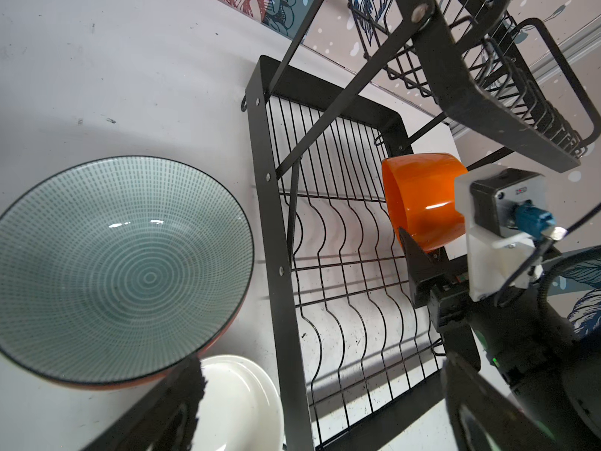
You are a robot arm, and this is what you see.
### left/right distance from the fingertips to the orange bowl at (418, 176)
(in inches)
Best guess: 4.1 in right.

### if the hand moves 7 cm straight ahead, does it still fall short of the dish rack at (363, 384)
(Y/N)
Y

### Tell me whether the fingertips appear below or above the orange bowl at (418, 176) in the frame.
In the frame, the fingertips are below the orange bowl at (418, 176).

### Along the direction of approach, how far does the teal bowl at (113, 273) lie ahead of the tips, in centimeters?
I'd say 6.3 cm.

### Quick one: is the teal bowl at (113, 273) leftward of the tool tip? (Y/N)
Y

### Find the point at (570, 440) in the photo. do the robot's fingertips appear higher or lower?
In the photo, the robot's fingertips appear higher than the point at (570, 440).

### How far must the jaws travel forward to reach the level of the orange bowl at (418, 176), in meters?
0.191 m forward.

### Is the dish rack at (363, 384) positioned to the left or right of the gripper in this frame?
Right, that's it.

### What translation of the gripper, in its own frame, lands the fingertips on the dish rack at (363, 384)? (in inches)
Move the gripper 2.2 in right, 8.7 in down and 5.2 in forward.

